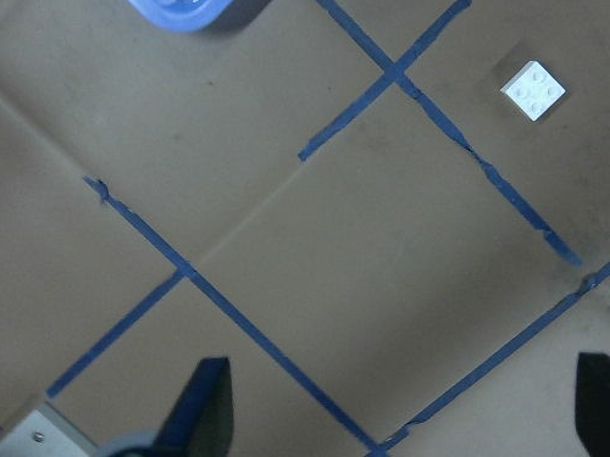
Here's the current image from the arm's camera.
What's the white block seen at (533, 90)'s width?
3.4 centimetres
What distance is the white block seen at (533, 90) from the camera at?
41.8 centimetres
